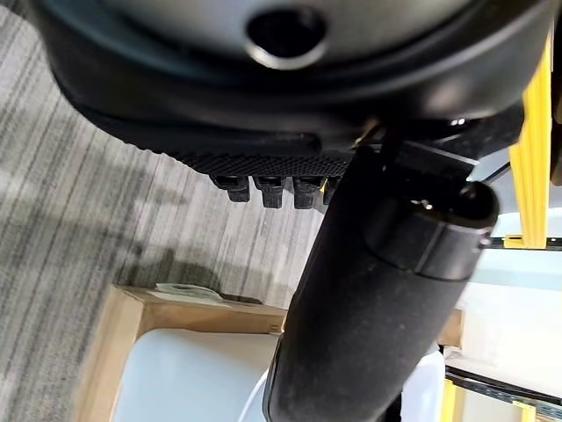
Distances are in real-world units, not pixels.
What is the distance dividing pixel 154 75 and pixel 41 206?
50.8cm

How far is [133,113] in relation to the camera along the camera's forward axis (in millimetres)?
58

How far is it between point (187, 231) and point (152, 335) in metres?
0.254

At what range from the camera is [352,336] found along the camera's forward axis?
7.5cm

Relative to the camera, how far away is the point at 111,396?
38.4cm

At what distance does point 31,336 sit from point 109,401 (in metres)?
0.156

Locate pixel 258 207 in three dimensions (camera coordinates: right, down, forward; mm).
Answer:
(-89, -46, 735)

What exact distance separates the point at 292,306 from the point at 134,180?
0.519m

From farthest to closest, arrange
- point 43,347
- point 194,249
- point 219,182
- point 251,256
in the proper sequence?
point 251,256 > point 194,249 > point 43,347 > point 219,182

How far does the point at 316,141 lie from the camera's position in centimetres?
6.3

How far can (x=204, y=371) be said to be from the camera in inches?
10.59

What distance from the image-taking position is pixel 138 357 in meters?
0.368

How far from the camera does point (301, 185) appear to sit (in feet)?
0.497

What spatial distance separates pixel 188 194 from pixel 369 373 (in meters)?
0.571

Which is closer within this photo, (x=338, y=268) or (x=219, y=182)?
(x=338, y=268)

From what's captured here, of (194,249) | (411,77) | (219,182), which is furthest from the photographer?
(194,249)

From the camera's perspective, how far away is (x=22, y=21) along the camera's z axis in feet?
1.273

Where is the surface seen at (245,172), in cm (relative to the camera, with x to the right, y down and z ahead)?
(-1.7, -2.0, 10.2)

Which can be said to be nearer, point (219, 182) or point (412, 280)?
point (412, 280)

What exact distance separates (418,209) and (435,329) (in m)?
0.036

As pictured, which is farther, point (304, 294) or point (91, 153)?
point (91, 153)

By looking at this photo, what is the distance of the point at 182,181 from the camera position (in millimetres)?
571

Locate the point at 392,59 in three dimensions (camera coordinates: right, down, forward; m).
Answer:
(0.017, -0.027, 0.044)
